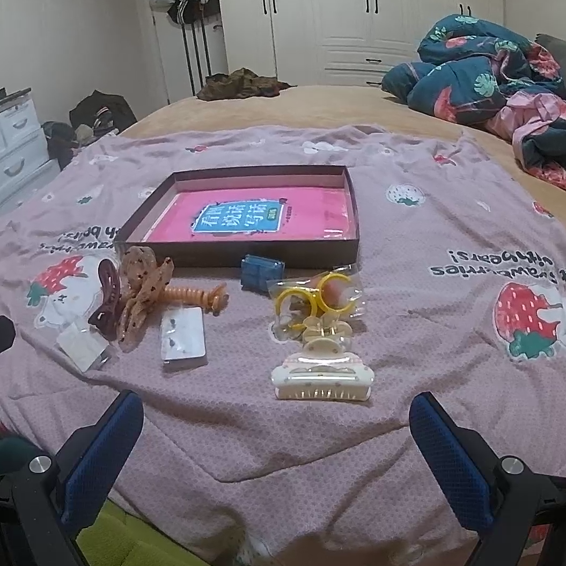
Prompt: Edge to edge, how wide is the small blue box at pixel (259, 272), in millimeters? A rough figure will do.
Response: 43 mm

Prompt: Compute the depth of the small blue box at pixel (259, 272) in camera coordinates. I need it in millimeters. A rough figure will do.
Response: It's about 341 mm away.

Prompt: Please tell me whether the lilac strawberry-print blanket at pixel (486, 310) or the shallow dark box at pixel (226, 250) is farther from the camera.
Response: The shallow dark box sits farther back.

